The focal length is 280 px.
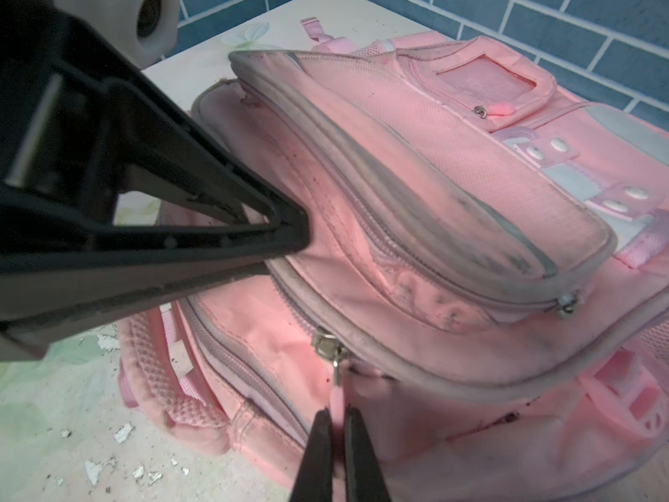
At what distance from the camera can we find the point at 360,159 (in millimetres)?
119

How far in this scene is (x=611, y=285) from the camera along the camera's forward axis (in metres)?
0.141

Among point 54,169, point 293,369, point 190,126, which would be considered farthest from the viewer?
point 293,369

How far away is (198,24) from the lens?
1.600 feet

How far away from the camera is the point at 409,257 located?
0.107 metres

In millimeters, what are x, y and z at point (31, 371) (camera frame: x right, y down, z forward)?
(-236, 88, 216)

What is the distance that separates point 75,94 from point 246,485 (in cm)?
20.6

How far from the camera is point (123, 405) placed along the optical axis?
201 millimetres

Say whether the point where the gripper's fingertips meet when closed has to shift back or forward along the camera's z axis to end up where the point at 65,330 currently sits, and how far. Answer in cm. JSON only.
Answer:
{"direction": "back", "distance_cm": 2.0}

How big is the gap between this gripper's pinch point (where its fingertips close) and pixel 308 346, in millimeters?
27

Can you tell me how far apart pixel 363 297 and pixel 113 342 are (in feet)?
0.754

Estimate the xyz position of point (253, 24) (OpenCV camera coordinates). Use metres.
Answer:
(-0.134, -0.349, 0.481)

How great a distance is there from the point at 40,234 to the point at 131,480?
19.8cm

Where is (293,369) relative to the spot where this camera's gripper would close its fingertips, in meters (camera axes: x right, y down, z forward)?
(-0.015, -0.011, 0.017)

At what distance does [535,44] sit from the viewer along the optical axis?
0.390m

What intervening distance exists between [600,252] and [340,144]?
140 millimetres

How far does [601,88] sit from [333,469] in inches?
19.86

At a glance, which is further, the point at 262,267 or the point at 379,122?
the point at 379,122

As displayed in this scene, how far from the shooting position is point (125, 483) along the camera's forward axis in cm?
17.8

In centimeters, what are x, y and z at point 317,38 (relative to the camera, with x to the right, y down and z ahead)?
(-2.7, -30.7, 45.0)

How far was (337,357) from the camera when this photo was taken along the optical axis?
3.89 inches

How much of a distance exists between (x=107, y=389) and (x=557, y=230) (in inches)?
12.30

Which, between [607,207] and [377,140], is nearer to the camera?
[377,140]

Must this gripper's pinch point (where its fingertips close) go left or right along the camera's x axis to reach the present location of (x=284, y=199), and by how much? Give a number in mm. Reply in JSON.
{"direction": "left", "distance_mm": 18}

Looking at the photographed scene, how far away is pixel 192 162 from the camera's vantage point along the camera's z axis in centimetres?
9.2

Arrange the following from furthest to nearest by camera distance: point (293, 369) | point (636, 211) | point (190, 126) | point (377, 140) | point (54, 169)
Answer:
point (636, 211), point (377, 140), point (293, 369), point (190, 126), point (54, 169)

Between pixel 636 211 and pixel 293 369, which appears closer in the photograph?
pixel 293 369
